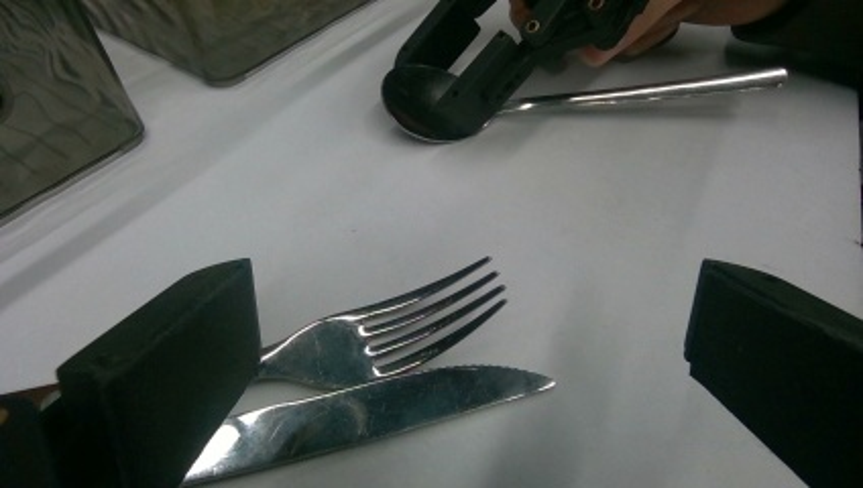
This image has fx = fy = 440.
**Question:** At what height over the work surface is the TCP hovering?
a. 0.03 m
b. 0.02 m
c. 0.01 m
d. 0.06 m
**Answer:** a.

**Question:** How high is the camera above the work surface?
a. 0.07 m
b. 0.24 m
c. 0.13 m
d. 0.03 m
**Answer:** c.

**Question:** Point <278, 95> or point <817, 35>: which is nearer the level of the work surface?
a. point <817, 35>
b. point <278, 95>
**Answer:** b.

